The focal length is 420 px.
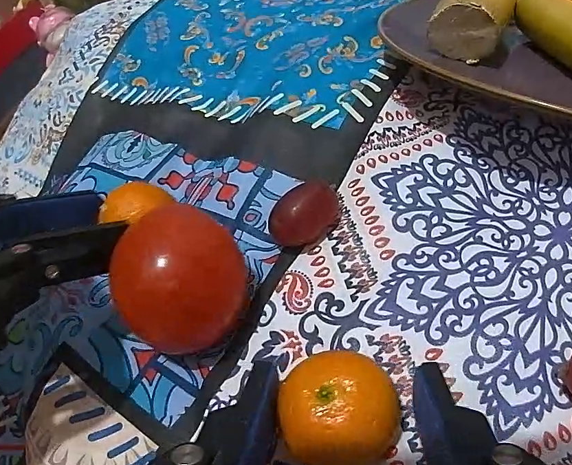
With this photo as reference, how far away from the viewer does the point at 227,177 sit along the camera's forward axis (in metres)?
0.190

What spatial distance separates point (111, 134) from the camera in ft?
0.849

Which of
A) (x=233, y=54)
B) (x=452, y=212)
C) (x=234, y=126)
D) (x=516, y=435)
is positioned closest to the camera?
(x=516, y=435)

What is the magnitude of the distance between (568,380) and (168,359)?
135mm

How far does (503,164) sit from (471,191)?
20 mm

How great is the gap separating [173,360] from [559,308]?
134 mm

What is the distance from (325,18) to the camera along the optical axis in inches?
9.71

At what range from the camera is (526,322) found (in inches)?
4.50

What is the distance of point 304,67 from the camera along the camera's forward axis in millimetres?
214

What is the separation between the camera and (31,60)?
79.4cm

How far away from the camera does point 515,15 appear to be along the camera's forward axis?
193 millimetres

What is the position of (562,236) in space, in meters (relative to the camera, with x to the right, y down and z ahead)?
(0.096, -0.001, 0.126)

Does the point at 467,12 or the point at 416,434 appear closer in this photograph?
the point at 416,434

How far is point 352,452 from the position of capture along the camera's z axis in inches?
3.75

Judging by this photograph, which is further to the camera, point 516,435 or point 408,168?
point 408,168

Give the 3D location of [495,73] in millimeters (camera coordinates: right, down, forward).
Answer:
(95, -77, 173)

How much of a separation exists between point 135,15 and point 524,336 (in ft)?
1.128

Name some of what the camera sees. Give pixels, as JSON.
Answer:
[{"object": "dark plate", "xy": [562, 100]}]
